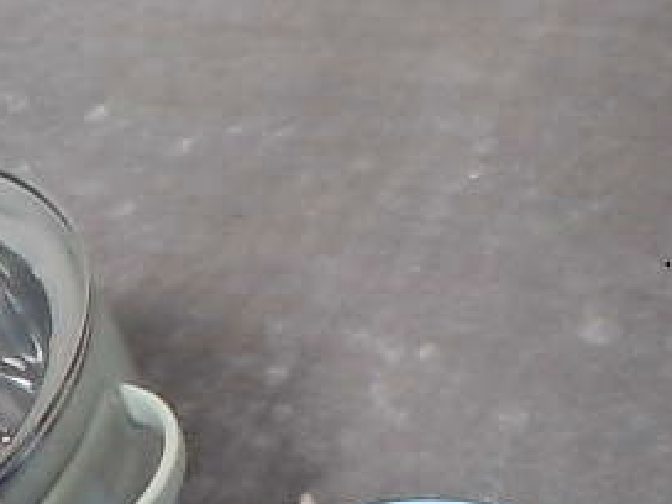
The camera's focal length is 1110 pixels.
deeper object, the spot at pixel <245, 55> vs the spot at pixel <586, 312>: spot at pixel <245, 55>
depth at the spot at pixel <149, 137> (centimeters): 68.8
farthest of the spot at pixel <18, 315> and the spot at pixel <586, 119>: spot at pixel <586, 119>
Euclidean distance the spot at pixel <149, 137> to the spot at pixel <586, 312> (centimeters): 30.5
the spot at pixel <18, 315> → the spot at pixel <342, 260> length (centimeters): 19.5
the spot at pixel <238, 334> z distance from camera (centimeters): 53.3
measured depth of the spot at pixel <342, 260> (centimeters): 56.7
